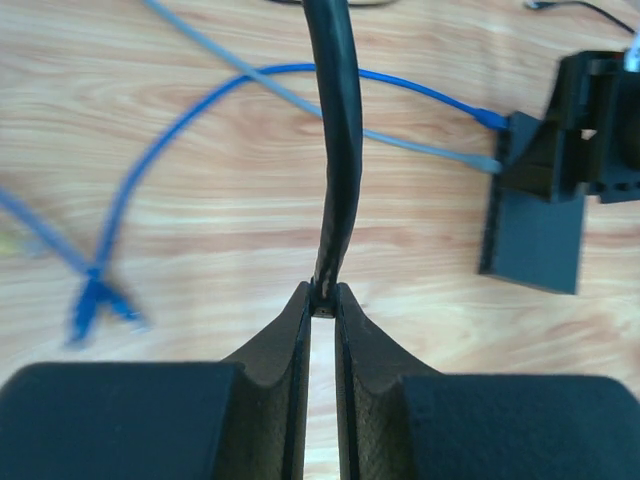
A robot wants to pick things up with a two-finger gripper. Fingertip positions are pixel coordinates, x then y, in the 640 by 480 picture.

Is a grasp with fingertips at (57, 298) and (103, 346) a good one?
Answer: Yes

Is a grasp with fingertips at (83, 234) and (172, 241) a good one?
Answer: No

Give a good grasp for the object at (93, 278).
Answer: [[58, 314], [151, 310]]

